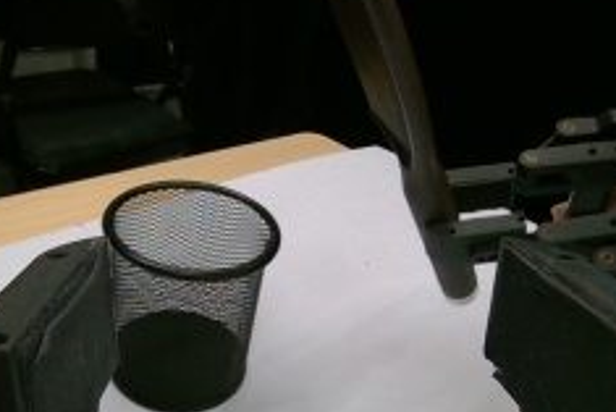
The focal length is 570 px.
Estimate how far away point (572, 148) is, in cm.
24.5
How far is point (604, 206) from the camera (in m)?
0.257
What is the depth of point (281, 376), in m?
0.351
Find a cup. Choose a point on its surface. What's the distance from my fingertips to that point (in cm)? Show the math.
Where the fingertips would meet: at (317, 285), depth ~ 11.2 cm
Cup: at (192, 234), depth ~ 33.7 cm
Ahead = object depth - fingertip depth = 33.7 - 11.2 = 22.5 cm
Right of the fingertips ~ -5.4 cm
Down from the fingertips ~ -2.6 cm
Total distance = sqrt(ahead**2 + right**2 + down**2) = sqrt(22.5**2 + (-5.4)**2 + (-2.6)**2) = 23.3 cm
